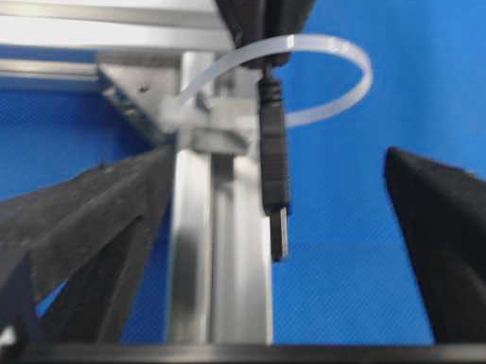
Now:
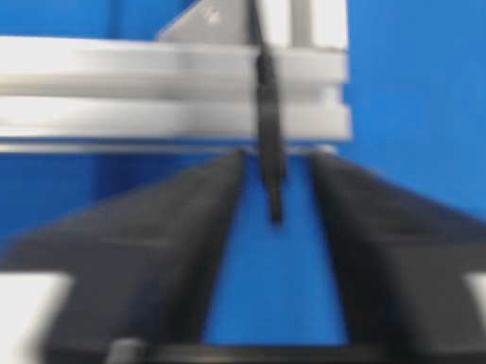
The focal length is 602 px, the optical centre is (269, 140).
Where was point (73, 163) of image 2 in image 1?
out of view
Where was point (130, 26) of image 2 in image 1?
out of view
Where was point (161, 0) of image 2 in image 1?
out of view
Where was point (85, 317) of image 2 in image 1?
on the gripper
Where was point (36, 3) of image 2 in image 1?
out of view
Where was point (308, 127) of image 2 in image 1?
out of view
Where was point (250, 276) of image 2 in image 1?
out of view
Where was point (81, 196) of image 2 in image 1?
out of view
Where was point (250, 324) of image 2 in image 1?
out of view
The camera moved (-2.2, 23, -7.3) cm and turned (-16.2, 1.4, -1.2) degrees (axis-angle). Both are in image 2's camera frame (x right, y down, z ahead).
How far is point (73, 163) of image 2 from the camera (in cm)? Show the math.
Same point in image 1: out of view, so can't triangulate
Estimated depth ~ 19.7 cm
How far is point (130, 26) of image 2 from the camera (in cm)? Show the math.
Same point in image 1: out of view, so can't triangulate
Estimated depth ~ 21.2 cm
